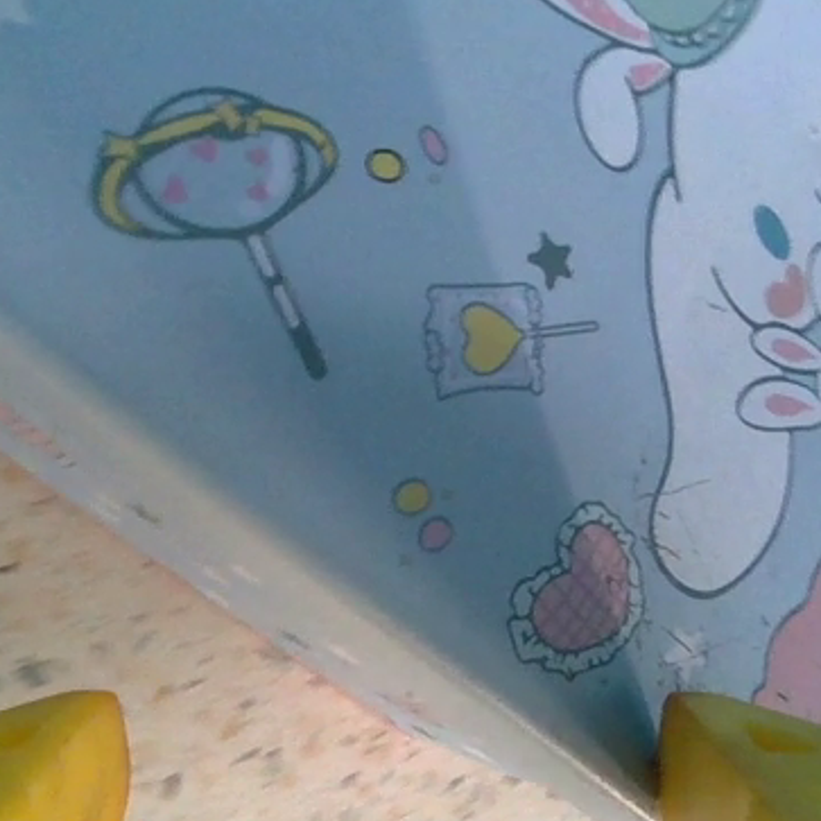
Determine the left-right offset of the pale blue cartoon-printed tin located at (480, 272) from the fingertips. 0.9 cm right
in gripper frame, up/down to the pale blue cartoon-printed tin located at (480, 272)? 4.5 cm up
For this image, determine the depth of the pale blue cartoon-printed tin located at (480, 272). 9.1 cm
